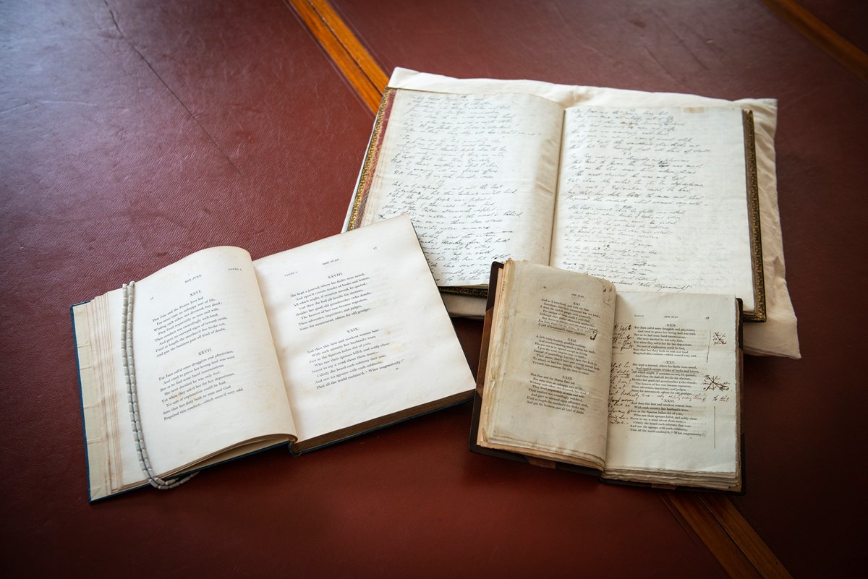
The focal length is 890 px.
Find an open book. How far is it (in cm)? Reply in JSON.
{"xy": [569, 189], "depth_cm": 109.2}
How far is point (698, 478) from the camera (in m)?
0.922
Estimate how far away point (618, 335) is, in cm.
98.9
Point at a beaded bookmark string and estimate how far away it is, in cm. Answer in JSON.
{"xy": [134, 397], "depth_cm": 94.6}
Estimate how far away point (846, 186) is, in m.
1.152
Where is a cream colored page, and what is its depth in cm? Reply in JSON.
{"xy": [204, 360], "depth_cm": 94.4}
